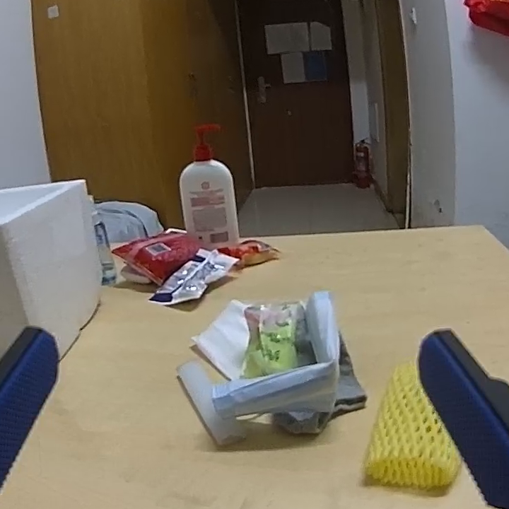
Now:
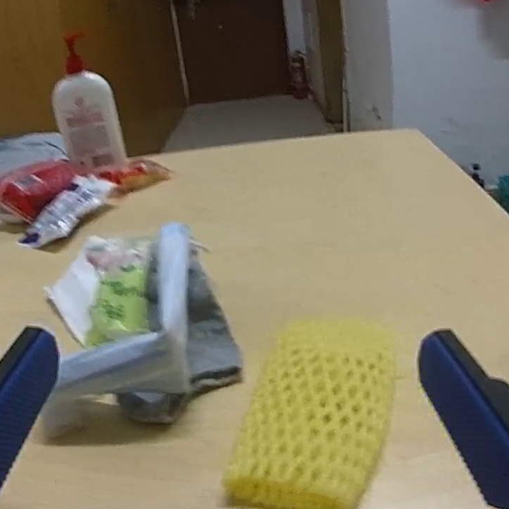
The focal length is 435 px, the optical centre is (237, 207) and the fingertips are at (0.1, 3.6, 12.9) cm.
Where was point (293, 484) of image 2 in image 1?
[417, 460]
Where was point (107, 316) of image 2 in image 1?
[267, 357]
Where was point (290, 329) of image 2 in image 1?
[401, 369]
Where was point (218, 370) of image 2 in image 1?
[351, 398]
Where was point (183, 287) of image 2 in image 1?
[337, 336]
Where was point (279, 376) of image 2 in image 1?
[400, 397]
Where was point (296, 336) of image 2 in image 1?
[408, 374]
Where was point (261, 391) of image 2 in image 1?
[387, 407]
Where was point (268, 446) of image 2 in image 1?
[399, 437]
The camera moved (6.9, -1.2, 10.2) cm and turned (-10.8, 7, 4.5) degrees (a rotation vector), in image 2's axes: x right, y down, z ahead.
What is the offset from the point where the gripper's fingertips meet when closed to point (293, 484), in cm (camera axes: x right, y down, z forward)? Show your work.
Match in image 1: (417, 460)
Lens distortion: too large to triangulate
Depth ≈ 15.0 cm
Right of the camera ≈ 2.3 cm
Down from the camera ≈ 11.3 cm
From the fingertips = (right, down, depth) − fingertips = (2.3, 11.3, 15.0) − (0.1, 3.6, 12.9) = (2.2, 7.7, 2.1) cm
Between the fingers? no
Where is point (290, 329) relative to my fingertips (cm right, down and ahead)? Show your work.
Match in image 1: (401, 369)
Lens distortion: too large to triangulate
Depth ≈ 24.5 cm
Right of the camera ≈ 3.1 cm
Down from the camera ≈ 7.1 cm
From the fingertips = (right, down, depth) − fingertips = (3.1, 7.1, 24.5) − (0.1, 3.6, 12.9) = (3.0, 3.5, 11.6) cm
Between the fingers? no
